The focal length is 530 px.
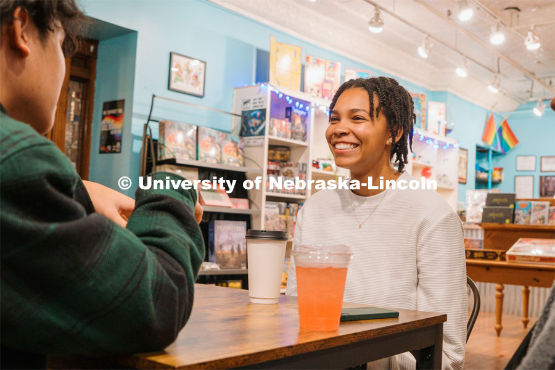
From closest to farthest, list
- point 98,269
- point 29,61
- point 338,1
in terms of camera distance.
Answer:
point 98,269 → point 29,61 → point 338,1

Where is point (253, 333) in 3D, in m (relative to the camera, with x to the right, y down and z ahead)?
(-0.04, 0.22, 0.78)

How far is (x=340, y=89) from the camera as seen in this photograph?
6.15 ft

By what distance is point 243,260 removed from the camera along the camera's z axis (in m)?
4.38

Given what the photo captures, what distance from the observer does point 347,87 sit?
1.84 meters

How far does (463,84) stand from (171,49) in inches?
222

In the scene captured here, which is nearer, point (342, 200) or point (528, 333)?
point (528, 333)

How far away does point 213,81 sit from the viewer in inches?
185

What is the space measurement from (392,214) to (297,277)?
2.48ft

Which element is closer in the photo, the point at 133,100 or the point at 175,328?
the point at 175,328

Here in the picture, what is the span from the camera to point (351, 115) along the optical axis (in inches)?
69.3

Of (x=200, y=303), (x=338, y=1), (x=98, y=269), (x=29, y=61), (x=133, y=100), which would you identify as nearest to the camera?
(x=98, y=269)

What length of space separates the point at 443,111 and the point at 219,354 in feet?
23.9

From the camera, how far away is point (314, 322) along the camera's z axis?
850mm

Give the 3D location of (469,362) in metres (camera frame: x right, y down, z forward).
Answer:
(1.42, 1.31, 3.89)

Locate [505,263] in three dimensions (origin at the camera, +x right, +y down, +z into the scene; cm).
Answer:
(173, 59, 400)

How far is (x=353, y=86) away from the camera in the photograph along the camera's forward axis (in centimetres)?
182

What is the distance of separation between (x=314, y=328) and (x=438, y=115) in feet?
23.0

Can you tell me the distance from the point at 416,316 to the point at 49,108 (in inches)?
29.7

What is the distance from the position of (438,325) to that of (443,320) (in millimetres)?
15

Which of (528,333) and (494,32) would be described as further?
(494,32)

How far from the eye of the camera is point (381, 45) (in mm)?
6824

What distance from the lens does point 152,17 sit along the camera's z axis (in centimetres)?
419
